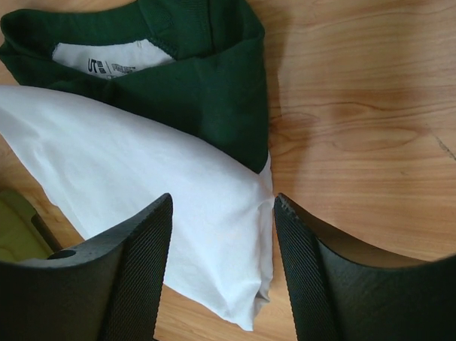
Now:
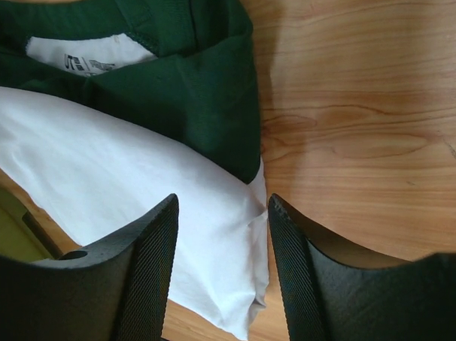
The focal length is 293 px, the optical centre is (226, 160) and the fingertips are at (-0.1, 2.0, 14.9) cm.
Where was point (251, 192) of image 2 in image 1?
[261, 180]
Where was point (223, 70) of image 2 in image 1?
[237, 69]
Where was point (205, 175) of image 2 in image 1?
[218, 165]
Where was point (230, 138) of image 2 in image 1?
[241, 131]
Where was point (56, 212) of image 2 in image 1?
[70, 209]
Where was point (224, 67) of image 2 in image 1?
[238, 67]
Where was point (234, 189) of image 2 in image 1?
[245, 177]
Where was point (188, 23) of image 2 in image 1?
[206, 29]
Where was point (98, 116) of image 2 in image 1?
[119, 113]
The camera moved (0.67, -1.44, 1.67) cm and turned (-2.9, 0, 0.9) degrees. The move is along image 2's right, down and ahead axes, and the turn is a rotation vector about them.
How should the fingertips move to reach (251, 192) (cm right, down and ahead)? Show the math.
Same point in image 1: (261, 180)
Lens distortion: small
With the camera's turn undone = (261, 180) rotated by (2.9, 0, -0.9) degrees = (261, 165)
Disparity in y = 165 - 192 = -27 px
Pixels from centre = 165 - 160 = 5 px
Depth = (focal length * move down - pixels from centre * move ahead) / disparity = (293 * (-1.44) - 5 * 1.67) / (-27) = (-421.92 - 8.35) / (-27) = -430.27 / (-27) = 15.9 cm
Right of the camera = (x - centre x) * depth / focal length = (251 - 226) * 15.9 / 293 = 1.4 cm
Down from the camera = (y - centre y) * depth / focal length = (192 - 160) * 15.9 / 293 = 1.7 cm
Offset = (right, down, depth) - fingertips = (1.4, 1.7, 15.9) - (-0.1, 2.0, 14.9) = (1.5, -0.3, 1.0) cm
Would closing now pinch that exact spot? maybe
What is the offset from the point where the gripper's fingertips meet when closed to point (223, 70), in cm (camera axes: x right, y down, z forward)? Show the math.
Same point in image 1: (237, 69)
Lens distortion: small
With the camera's turn undone = (237, 69) rotated by (2.9, 0, -0.9) degrees = (236, 52)
Disparity in y = 52 - 70 = -18 px
Pixels from centre = 52 - 160 = -108 px
Depth = (focal length * move down - pixels from centre * move ahead) / disparity = (293 * (-1.44) - (-108) * 1.67) / (-18) = (-421.92 - (-180.36)) / (-18) = -241.56 / (-18) = 13.4 cm
Right of the camera = (x - centre x) * depth / focal length = (223 - 226) * 13.4 / 293 = -0.1 cm
Down from the camera = (y - centre y) * depth / focal length = (70 - 160) * 13.4 / 293 = -4.1 cm
Offset = (right, down, depth) - fingertips = (-0.1, -4.1, 13.4) - (-0.1, 2.0, 14.9) = (0.0, -6.1, -1.5) cm
Would closing now pinch that exact spot? no
